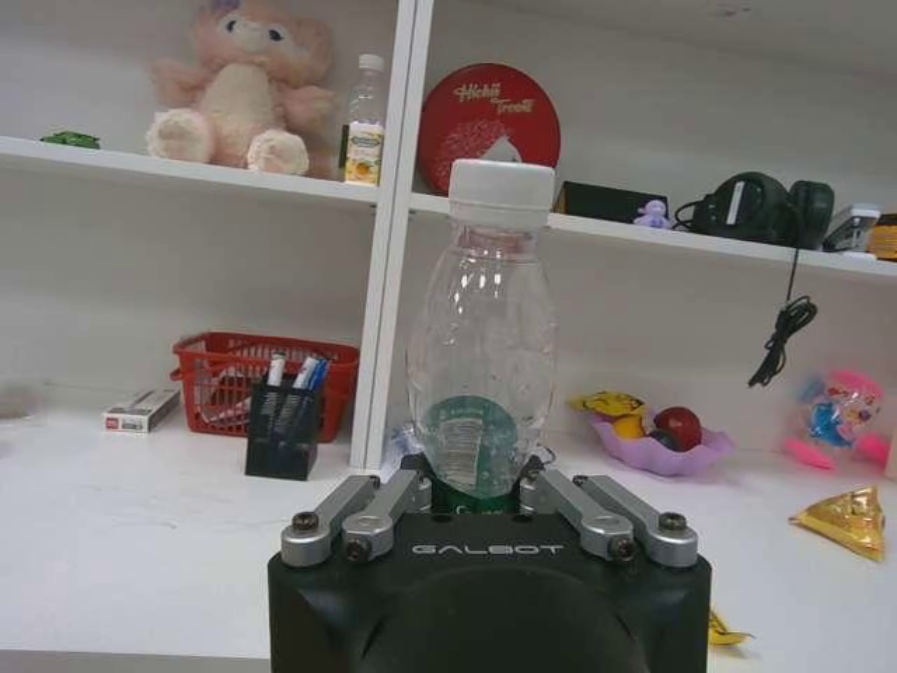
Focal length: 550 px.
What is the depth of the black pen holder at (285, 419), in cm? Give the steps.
True span ≈ 11.0 cm
Edges: (279, 477), (289, 382)
Span in pixels = √((289 − 279)² + (477 − 382)²) = 96 px
Depth = focal length × true span ÷ span in pixels = 550 × 11.0 ÷ 96 = 63.0 cm
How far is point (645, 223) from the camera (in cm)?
73.4
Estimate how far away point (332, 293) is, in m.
0.887
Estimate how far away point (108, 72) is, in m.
0.805
